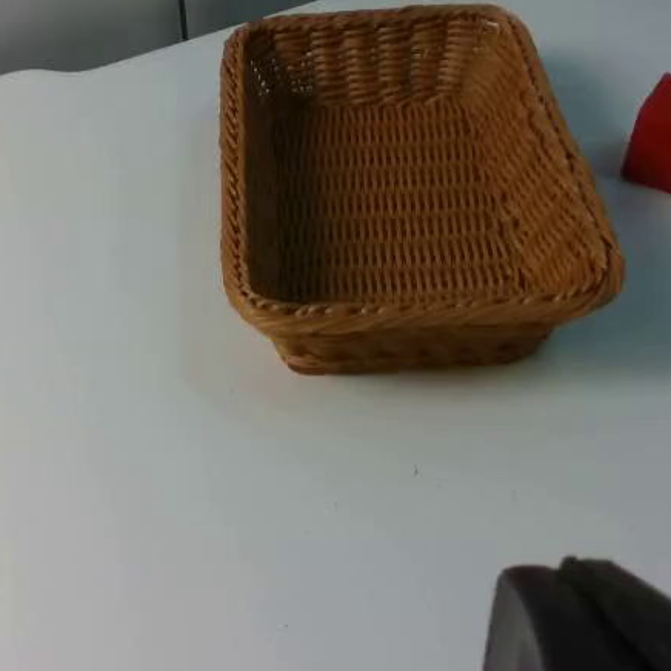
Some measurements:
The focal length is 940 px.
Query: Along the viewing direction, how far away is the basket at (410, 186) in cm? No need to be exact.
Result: 61
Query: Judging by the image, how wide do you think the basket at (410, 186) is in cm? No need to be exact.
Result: 20
